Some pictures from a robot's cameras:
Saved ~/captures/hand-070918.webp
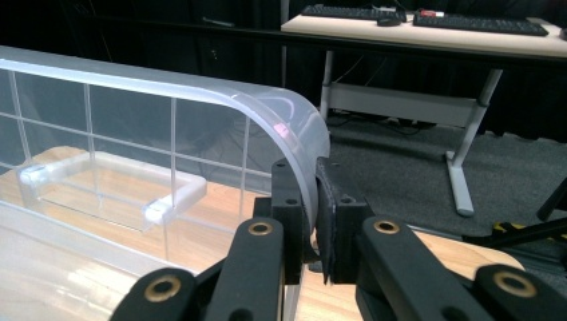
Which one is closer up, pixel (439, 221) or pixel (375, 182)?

Pixel (439, 221).

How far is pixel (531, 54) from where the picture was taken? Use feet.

2.9 feet.

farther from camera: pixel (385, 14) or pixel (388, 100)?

Pixel (388, 100).

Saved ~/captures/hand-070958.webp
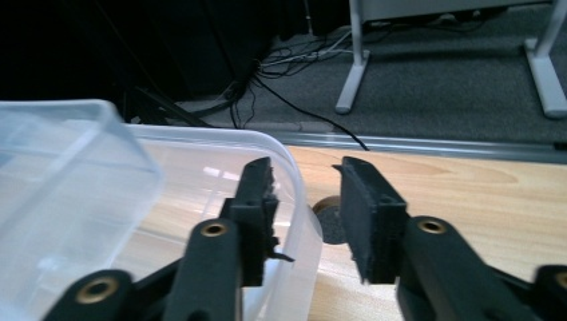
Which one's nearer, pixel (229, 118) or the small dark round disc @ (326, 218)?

The small dark round disc @ (326, 218).

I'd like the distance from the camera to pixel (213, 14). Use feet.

4.2 feet.

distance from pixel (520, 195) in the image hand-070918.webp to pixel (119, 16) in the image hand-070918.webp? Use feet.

6.7 feet.

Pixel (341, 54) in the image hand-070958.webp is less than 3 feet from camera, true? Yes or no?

No.

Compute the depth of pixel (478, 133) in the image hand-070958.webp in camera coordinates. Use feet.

3.6 feet.

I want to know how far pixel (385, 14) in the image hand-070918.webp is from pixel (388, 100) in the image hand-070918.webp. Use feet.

1.6 feet.

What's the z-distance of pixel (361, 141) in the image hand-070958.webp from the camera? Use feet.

4.0 feet.

